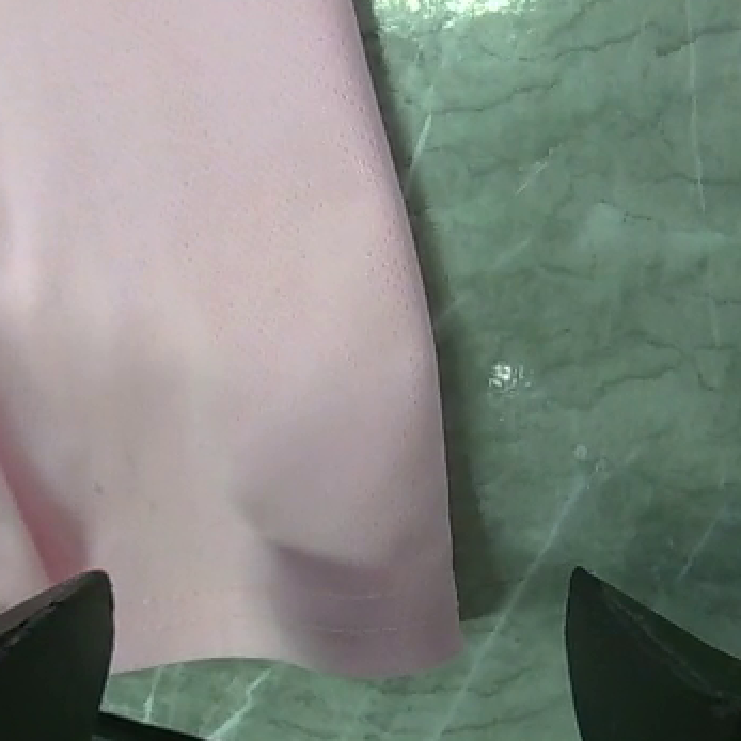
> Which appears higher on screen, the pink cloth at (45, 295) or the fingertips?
In the photo, the pink cloth at (45, 295) appears higher than the fingertips.
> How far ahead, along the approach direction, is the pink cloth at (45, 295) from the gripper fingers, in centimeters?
In the pointing direction, the distance still to close between the jaws and the pink cloth at (45, 295) is 7 cm.
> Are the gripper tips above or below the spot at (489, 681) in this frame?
The gripper tips appear above the spot at (489, 681) in the frame.
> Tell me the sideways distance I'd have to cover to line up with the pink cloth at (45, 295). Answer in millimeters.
With respect to the gripper tips, the lateral displacement of the pink cloth at (45, 295) is 67 mm to the left.
